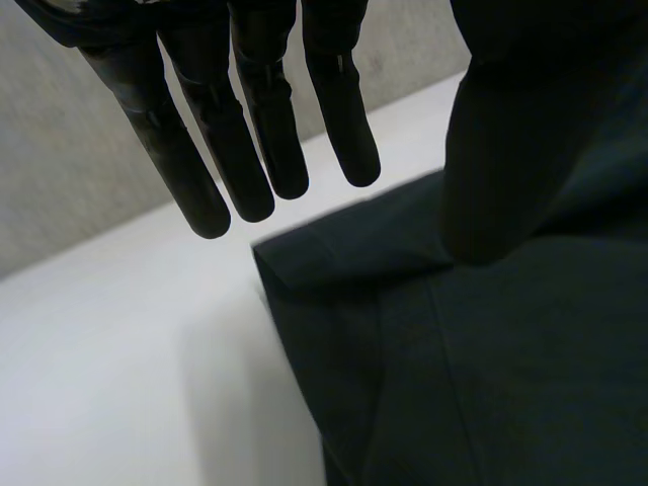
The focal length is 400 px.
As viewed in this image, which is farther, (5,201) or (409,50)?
(409,50)

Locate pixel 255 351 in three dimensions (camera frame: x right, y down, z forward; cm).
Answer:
(-6.0, 9.2, 34.6)

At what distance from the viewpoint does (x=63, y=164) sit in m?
0.55

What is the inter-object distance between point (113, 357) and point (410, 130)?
0.49 m

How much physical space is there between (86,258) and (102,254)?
2.5 cm

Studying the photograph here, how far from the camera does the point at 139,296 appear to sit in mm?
439

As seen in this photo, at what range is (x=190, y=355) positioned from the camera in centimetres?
35.2

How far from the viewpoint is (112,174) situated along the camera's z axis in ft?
1.89

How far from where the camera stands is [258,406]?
302 millimetres

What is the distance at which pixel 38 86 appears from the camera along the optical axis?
1.661ft

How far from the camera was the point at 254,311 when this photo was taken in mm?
387

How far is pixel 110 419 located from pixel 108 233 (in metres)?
0.35

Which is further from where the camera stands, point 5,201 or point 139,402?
point 5,201

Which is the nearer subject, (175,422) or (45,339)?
(175,422)

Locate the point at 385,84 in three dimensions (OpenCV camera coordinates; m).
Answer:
(0.110, -0.295, 0.722)

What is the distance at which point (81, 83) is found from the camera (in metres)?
0.52

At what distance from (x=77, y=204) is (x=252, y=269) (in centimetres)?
31.7
